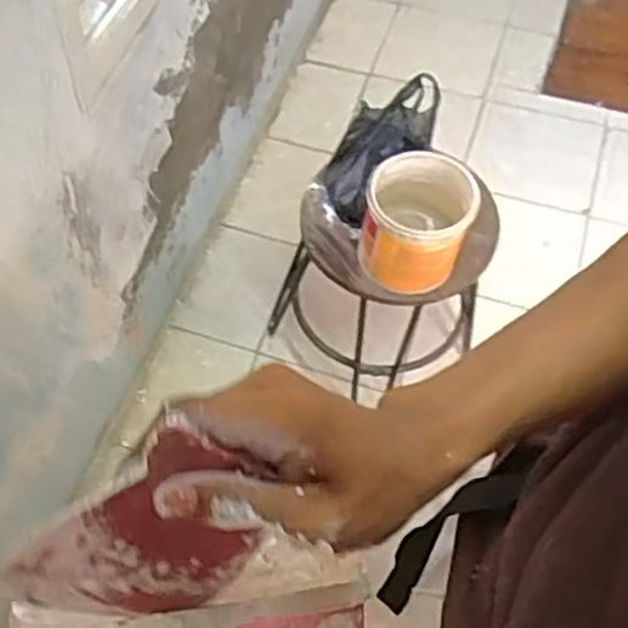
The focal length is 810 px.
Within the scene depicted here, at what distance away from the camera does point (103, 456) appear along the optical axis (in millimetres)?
1586

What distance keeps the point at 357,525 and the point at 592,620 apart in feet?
0.425

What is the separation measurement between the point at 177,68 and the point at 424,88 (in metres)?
0.426

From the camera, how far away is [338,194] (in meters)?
1.346

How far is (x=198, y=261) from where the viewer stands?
1.799 metres

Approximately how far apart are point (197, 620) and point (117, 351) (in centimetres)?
119.7

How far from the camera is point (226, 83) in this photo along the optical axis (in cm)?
165.3

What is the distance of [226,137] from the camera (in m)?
1.801

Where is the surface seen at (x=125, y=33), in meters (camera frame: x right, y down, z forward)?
(-0.277, -0.409, 1.153)

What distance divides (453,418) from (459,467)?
21mm

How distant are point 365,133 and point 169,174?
0.402 m

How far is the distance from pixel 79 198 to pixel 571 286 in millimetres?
889

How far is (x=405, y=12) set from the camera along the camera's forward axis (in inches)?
89.73

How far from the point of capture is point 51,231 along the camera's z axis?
112.1 cm

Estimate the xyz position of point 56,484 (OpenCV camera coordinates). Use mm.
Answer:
(-458, 301, 1383)

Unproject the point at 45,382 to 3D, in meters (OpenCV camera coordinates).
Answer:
(-0.426, 0.107, 1.235)

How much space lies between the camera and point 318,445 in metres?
0.319

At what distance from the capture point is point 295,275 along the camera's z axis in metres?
1.615
